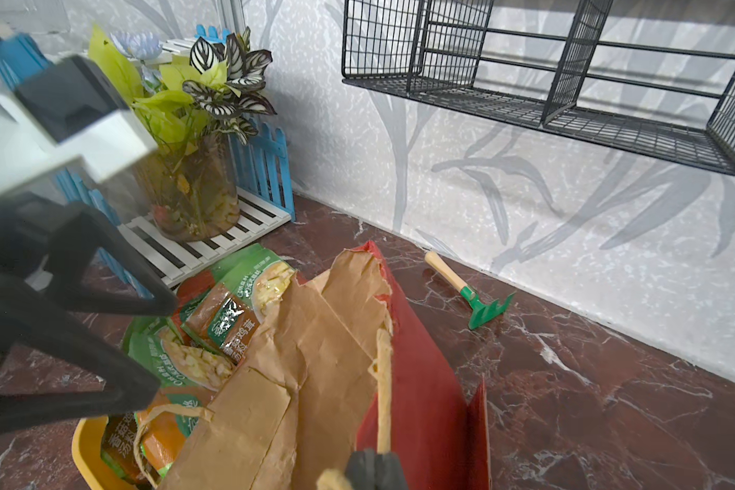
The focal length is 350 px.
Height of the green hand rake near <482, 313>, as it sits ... 2.3 centimeters
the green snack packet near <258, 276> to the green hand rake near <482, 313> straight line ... 31.4 centimeters
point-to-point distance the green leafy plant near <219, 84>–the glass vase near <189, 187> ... 18.6 centimeters
